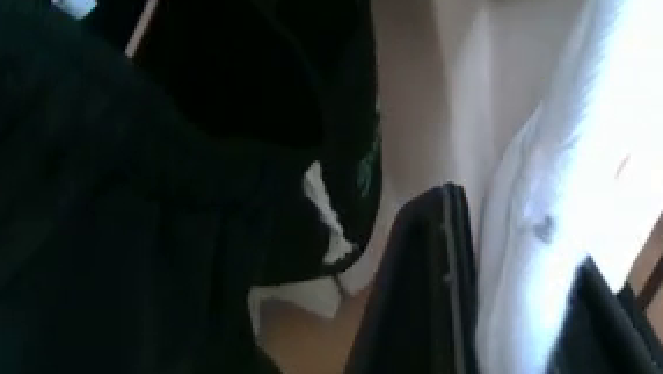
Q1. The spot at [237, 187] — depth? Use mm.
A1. Roughly 303 mm

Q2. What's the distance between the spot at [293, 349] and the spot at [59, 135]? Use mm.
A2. Roughly 1060 mm

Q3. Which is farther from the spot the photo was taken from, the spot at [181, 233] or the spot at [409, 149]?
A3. The spot at [409, 149]

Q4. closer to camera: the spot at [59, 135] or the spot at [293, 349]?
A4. The spot at [59, 135]

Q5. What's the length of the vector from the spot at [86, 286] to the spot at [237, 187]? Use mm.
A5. Roughly 68 mm

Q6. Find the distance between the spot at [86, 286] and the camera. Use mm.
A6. Roughly 270 mm

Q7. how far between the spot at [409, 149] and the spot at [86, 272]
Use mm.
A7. Roughly 741 mm

